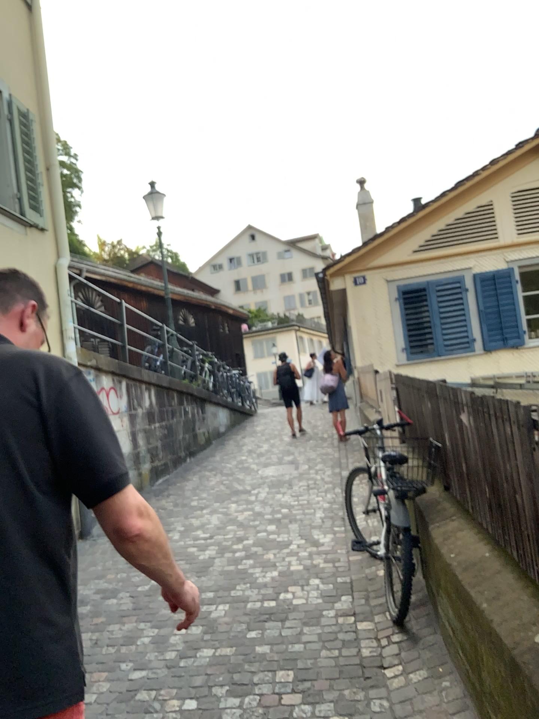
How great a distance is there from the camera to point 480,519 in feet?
8.13

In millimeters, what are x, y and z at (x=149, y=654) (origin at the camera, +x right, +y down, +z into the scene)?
(-659, 1605, 3273)

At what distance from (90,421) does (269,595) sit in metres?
3.16

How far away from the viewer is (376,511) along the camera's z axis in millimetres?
4363

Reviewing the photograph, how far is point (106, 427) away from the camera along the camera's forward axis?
1.12 m

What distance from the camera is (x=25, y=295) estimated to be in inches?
52.5

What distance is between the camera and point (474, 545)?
8.46 ft

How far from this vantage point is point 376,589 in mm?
3773

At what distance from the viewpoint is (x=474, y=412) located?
236 cm

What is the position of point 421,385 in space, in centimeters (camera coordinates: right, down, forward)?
(94, 17, 378)

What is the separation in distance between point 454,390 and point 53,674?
2.09 meters

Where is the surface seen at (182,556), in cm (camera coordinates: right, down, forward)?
(-70, 159, 484)

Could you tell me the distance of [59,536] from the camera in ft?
3.59

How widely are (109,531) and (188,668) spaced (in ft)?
7.49

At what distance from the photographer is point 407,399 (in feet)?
13.6

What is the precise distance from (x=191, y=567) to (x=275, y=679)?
182 cm

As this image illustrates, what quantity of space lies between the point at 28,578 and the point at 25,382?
34cm

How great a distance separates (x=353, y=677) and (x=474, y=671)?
714 mm
